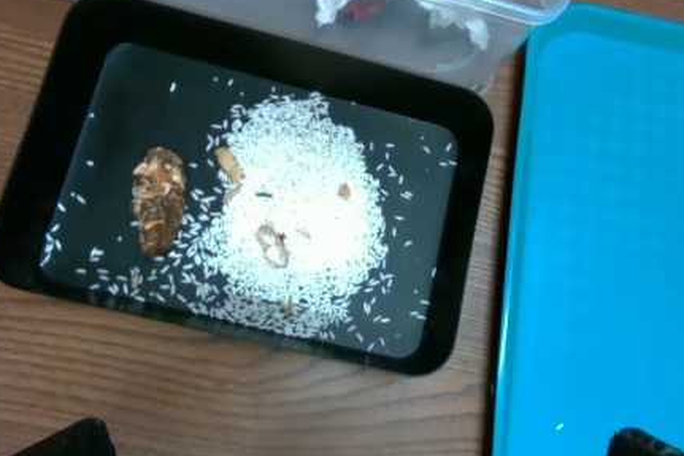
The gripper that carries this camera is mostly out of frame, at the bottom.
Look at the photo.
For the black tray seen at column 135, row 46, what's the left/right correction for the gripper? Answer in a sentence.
Laterally, the black tray lies away from the gripper tips by 15.2 cm left.
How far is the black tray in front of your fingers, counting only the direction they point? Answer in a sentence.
The approach-axis offset between the TCP and the black tray is 30.1 cm.
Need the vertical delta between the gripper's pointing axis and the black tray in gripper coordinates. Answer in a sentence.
In the wrist view, the vertical jog that puts the tool tip in line with the black tray is 5.3 cm up.
